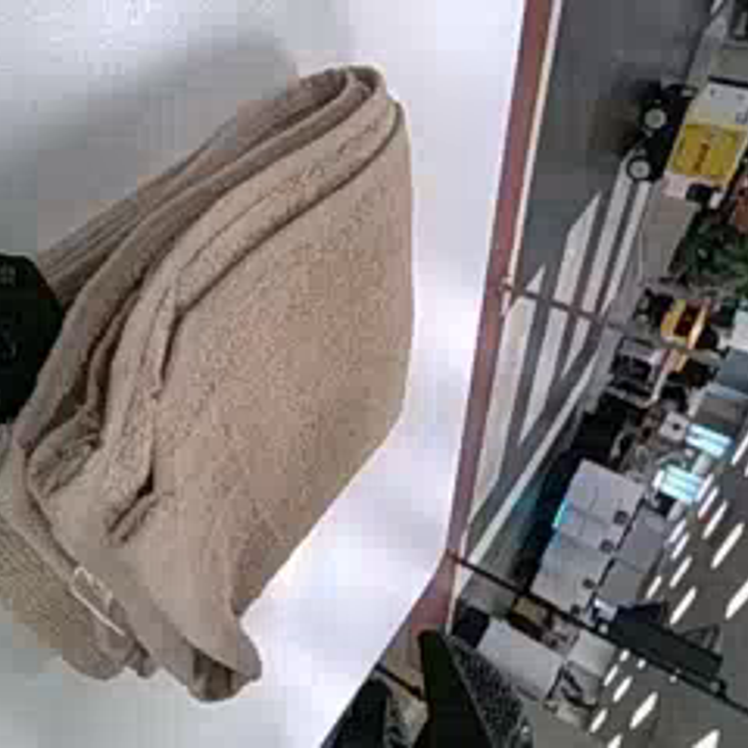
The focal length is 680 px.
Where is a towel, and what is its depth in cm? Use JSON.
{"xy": [204, 419], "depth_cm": 23.1}
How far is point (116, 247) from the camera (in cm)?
19.9
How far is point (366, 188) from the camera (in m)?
0.247
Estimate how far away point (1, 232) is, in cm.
22.7
